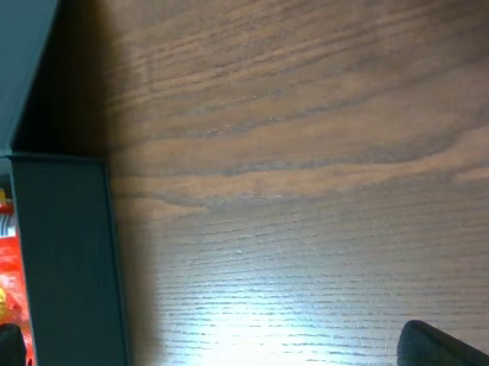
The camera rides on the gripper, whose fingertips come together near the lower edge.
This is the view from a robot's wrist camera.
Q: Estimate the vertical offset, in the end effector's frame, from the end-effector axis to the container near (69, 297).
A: 76 millimeters down
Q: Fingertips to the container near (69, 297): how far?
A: approximately 167 millimeters
